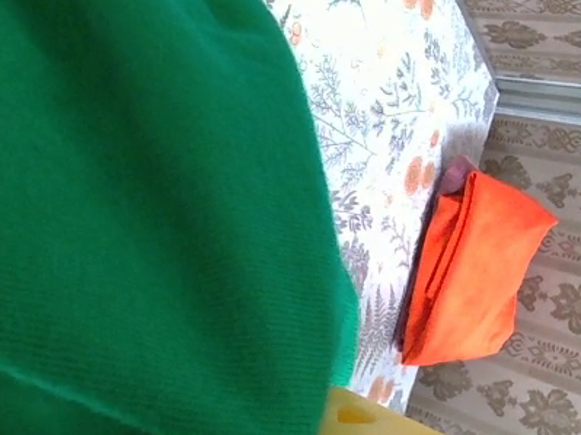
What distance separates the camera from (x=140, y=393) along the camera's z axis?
6.6cm

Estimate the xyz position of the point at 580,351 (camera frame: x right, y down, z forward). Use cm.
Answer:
(35.2, 16.3, 68.7)

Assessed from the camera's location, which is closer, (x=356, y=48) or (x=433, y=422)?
(x=356, y=48)

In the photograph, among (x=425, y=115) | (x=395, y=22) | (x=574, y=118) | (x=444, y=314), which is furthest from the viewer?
(x=574, y=118)

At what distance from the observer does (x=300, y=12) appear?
1.102 feet

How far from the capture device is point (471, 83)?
632 millimetres

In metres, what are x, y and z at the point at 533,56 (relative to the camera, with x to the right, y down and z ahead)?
(0.298, -0.198, 0.688)

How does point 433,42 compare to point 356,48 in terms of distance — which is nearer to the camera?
point 356,48

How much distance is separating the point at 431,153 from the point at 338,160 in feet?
0.65

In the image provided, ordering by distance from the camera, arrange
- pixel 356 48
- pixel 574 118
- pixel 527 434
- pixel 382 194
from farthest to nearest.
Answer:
1. pixel 574 118
2. pixel 527 434
3. pixel 382 194
4. pixel 356 48

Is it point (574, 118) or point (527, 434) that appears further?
point (574, 118)

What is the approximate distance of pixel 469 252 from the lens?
0.59 meters

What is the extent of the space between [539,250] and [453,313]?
0.21 m

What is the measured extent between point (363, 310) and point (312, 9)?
286 mm

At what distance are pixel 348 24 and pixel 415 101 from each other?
0.15 metres

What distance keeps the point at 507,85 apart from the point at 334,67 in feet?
1.58

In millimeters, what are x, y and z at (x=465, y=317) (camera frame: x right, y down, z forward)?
(188, 108, 613)

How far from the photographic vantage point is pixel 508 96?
784 millimetres

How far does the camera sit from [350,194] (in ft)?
1.47

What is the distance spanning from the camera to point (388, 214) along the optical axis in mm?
524

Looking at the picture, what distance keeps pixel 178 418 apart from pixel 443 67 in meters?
0.54

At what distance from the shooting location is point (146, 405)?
0.07 meters

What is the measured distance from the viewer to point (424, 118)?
540 millimetres
